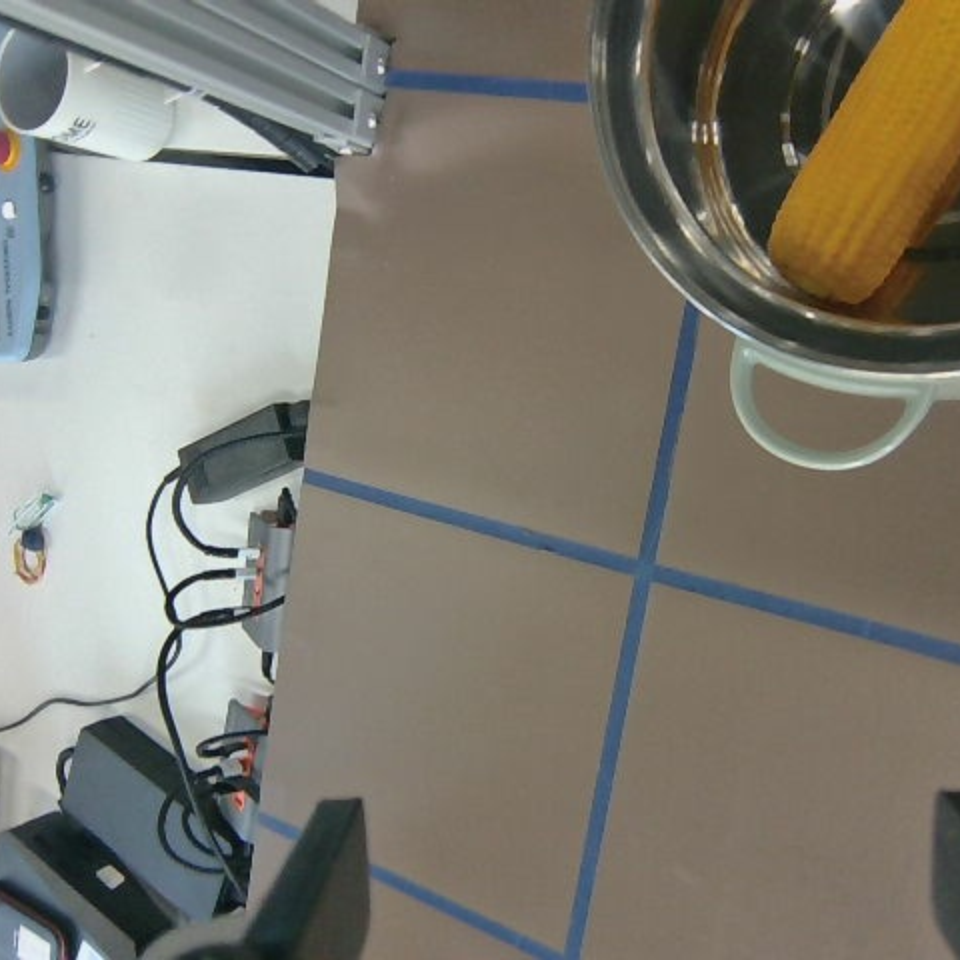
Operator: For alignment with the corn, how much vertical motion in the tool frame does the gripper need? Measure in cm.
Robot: 16.6 up
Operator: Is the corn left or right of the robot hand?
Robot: right
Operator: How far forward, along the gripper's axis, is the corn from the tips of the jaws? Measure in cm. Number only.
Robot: 20.5
